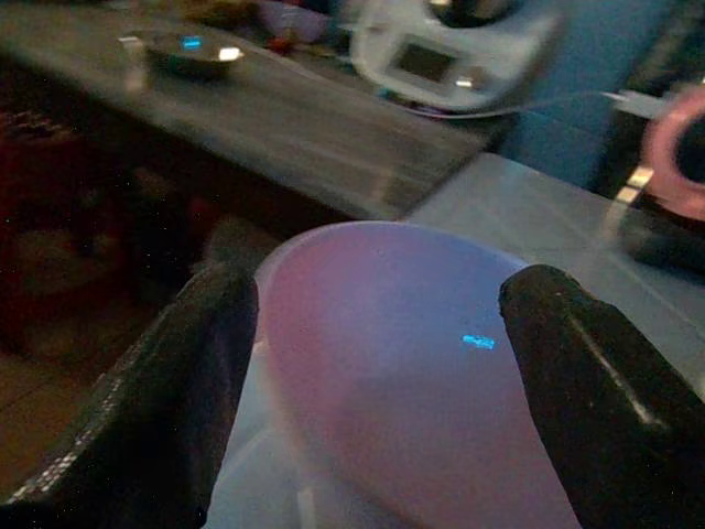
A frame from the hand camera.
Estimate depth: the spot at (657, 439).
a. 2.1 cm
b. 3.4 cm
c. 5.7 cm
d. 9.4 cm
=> c
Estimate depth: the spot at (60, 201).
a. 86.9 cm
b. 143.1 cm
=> a
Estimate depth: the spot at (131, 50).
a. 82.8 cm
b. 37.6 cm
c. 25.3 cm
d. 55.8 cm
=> d
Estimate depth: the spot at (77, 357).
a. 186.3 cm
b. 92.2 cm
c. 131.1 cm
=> b
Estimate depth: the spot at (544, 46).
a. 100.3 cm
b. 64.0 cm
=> b
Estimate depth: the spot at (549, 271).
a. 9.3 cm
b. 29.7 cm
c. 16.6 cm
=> a
